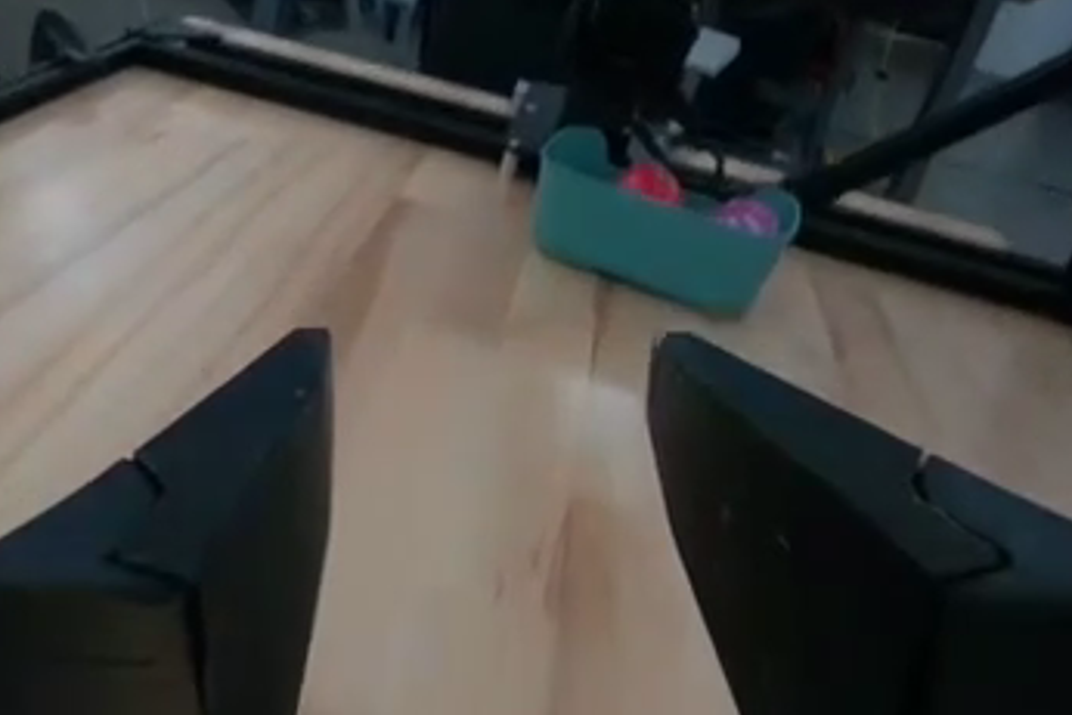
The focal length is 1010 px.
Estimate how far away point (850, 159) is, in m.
0.706
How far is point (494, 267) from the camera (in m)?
0.593
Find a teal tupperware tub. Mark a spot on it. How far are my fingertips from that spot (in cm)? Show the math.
Where the fingertips would meet: pixel (493, 386), depth: about 11.0 cm
Teal tupperware tub: pixel (658, 246), depth: about 58.5 cm
Forward = object depth - fingertip depth = 58.5 - 11.0 = 47.5 cm
Right of the fingertips: about 14.0 cm
Down from the fingertips: about 0.1 cm
Straight-line distance = sqrt(forward^2 + right^2 + down^2) = sqrt(47.5^2 + 14.0^2 + 0.1^2) = 49.5 cm
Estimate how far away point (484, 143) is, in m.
0.769
